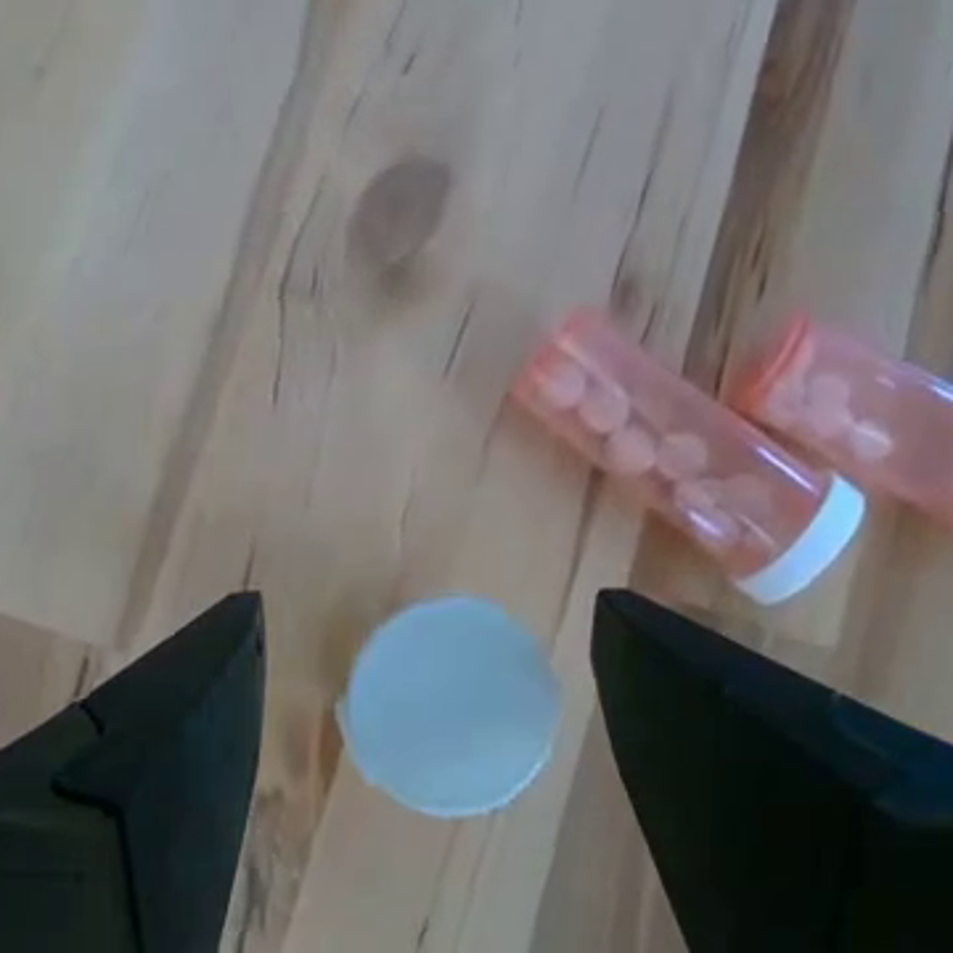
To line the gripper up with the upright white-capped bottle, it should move 0.0 in right and 0.3 in down.
